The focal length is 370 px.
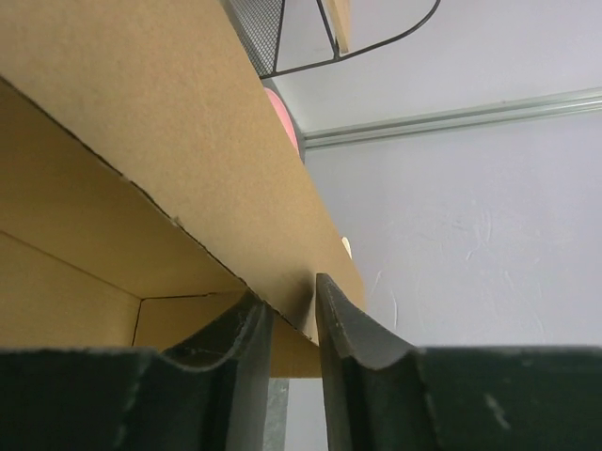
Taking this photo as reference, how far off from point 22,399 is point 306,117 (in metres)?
0.744

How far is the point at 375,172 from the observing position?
71.5 centimetres

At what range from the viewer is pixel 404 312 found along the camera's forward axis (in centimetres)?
60.2

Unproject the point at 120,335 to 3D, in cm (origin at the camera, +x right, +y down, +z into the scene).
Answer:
(-13.4, 8.2, 27.4)

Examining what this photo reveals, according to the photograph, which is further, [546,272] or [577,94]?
[577,94]

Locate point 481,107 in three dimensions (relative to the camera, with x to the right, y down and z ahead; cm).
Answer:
(33.3, -21.8, 66.8)

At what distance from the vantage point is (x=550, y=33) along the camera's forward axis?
20.66 inches

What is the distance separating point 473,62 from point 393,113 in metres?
0.163

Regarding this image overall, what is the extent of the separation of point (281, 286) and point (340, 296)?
0.020 meters

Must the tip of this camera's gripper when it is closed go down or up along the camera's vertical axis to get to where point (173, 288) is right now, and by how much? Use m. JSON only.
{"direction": "down", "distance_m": 0.026}

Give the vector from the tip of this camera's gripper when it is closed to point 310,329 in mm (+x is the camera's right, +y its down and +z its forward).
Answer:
(6, 20, -5)

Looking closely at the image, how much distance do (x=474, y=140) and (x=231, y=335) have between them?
27.73 inches

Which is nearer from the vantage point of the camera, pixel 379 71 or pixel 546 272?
pixel 546 272

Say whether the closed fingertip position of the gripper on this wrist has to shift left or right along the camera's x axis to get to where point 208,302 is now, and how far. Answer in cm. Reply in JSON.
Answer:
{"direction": "left", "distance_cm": 6.7}

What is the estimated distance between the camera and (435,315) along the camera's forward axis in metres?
0.587

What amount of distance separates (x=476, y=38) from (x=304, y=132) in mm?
355

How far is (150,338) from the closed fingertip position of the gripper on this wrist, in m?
0.184

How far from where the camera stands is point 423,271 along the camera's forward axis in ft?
2.028

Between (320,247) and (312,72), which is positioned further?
(312,72)

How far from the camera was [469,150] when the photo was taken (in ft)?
2.197

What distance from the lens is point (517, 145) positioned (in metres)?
0.644

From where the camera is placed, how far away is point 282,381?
0.555m

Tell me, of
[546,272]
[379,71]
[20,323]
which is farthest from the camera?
[379,71]

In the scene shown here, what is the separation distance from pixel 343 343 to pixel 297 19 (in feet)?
1.838

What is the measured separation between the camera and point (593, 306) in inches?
20.50

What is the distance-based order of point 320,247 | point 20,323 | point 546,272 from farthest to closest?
1. point 546,272
2. point 20,323
3. point 320,247

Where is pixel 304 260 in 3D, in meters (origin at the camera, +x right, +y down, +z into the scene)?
(0.002, 0.013, 0.139)
